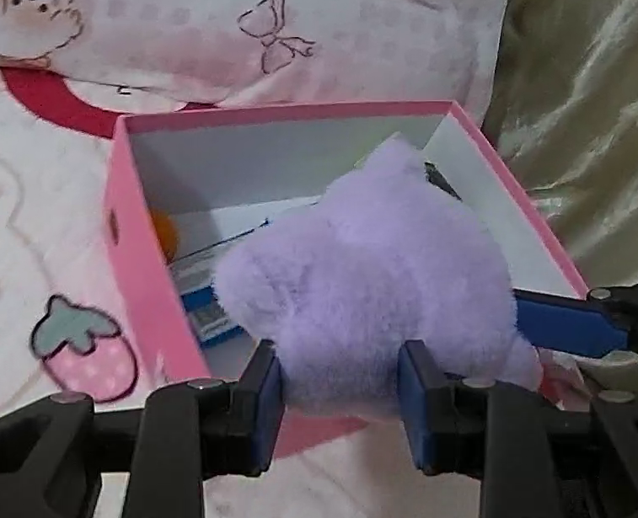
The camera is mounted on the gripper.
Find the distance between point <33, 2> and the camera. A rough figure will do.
about 438 millimeters

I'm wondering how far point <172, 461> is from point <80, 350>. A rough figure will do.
about 331 millimeters

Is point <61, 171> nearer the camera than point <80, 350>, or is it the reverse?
point <80, 350>

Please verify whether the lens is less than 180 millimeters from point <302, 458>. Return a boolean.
false

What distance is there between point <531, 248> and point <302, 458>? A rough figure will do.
about 231 millimeters

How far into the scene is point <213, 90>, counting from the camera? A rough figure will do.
about 539 millimeters

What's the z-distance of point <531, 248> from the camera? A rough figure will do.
about 463 millimeters

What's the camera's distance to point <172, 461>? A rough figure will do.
about 81 millimeters

